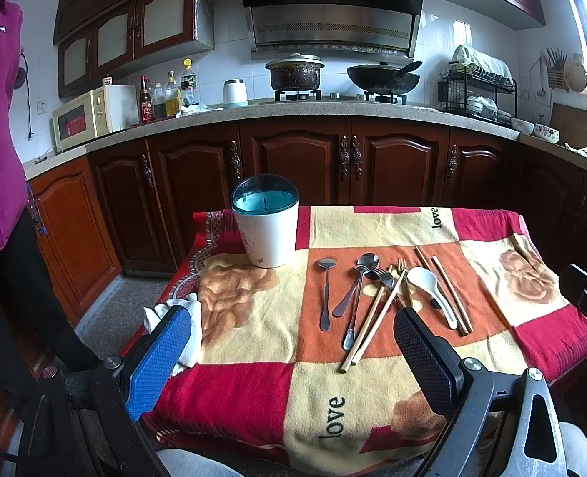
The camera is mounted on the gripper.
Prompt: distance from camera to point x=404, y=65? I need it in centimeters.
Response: 113.2 centimeters or so.

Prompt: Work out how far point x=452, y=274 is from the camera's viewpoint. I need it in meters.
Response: The depth is 0.419 meters.

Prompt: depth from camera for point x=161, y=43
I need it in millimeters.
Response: It's roughly 892 millimeters from the lens.

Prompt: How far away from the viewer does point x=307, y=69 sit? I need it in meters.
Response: It's about 0.893 meters away.

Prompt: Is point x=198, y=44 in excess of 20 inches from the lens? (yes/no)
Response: Yes.

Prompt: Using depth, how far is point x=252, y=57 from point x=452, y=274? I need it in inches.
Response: My estimate is 56.0 inches.

